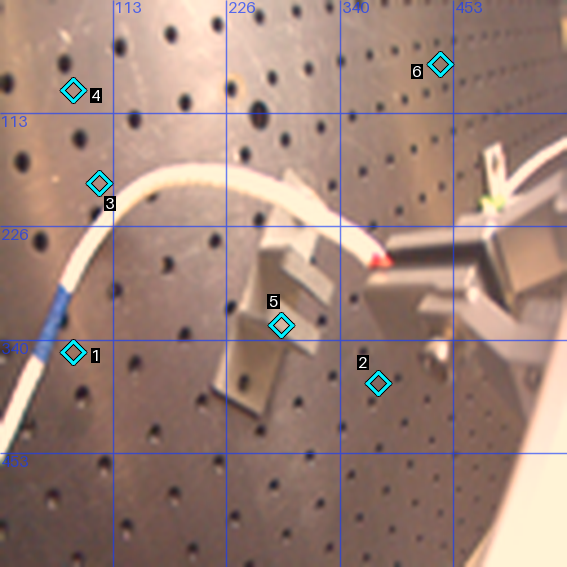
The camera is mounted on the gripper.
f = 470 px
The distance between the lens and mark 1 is 18 centimetres.
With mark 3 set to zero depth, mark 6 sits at 13 centimetres.
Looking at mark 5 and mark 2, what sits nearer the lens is mark 5.
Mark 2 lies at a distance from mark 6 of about 18 centimetres.
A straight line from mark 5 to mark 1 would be 9 centimetres long.
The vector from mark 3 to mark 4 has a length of 3 centimetres.
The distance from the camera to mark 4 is 17 centimetres.
